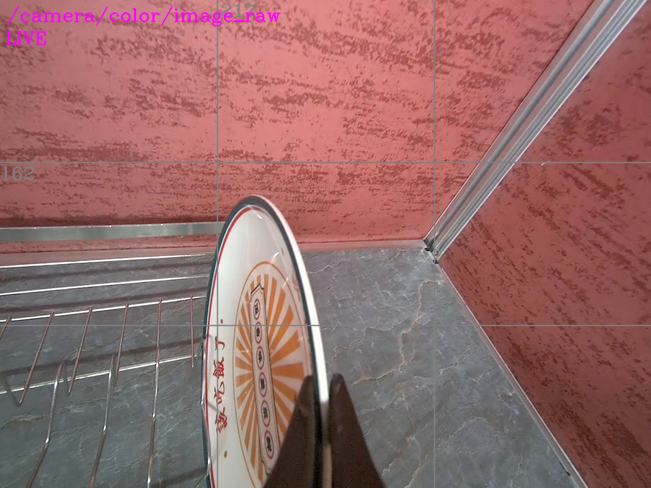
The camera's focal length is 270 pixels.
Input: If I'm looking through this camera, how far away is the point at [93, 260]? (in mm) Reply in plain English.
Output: The point at [93, 260] sits about 319 mm away.
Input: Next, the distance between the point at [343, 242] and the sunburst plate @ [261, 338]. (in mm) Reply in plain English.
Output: Approximately 329 mm.
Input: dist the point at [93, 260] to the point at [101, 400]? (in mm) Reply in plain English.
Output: approx 156 mm
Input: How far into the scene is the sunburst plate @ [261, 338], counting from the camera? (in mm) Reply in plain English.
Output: Approximately 155 mm.
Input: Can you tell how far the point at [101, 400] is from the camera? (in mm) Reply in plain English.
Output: Roughly 242 mm from the viewpoint.
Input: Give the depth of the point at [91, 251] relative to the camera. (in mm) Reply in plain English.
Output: The depth is 327 mm.
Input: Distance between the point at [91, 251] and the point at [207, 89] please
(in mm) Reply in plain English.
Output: They're about 238 mm apart.
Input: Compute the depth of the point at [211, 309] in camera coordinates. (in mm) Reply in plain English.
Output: 210 mm from the camera.
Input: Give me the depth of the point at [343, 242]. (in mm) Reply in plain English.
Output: The camera is 474 mm from the point at [343, 242].
